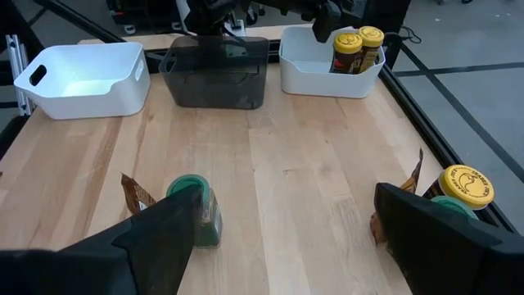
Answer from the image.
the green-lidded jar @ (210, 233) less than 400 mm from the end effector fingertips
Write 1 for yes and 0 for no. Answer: 1
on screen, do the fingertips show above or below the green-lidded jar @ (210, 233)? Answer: The fingertips appear above the green-lidded jar @ (210, 233) in the picture.
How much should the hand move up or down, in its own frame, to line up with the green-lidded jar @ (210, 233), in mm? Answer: The gripper's vertical error to the green-lidded jar @ (210, 233), expressed in its own frame, is 146 mm down.
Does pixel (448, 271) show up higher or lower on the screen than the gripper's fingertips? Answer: Pixel (448, 271) is lower in the shot.
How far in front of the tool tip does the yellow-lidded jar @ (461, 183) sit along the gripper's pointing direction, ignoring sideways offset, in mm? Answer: 152 mm in the pointing direction.
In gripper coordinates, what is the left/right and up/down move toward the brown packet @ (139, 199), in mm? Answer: To line the gripper up with the brown packet @ (139, 199) in its own frame, it should move 138 mm to the left and 89 mm down.
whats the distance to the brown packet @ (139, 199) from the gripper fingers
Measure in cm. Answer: About 21.7 cm straight-line.
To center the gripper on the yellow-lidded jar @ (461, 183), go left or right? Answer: The yellow-lidded jar @ (461, 183)? right.
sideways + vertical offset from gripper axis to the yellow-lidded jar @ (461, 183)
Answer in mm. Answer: Move the gripper 197 mm to the right and 76 mm down.
